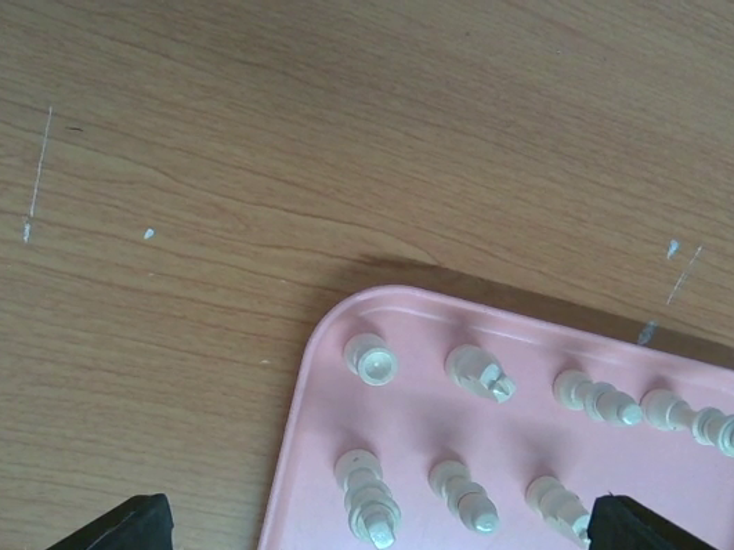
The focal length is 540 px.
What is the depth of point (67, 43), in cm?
18.1
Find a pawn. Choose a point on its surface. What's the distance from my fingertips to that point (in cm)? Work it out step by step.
Where the fingertips would meet: at (381, 529), depth ≈ 9.5 cm
Pawn: at (467, 500), depth ≈ 18.9 cm
Forward = object depth − fingertip depth = 18.9 − 9.5 = 9.4 cm
Right of the fingertips ≈ 3.1 cm
Down from the fingertips ≈ 2.4 cm
Straight-line distance = √(forward² + right² + down²) = √(9.4² + 3.1² + 2.4²) = 10.2 cm
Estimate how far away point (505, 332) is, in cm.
21.7
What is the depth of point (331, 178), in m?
0.202
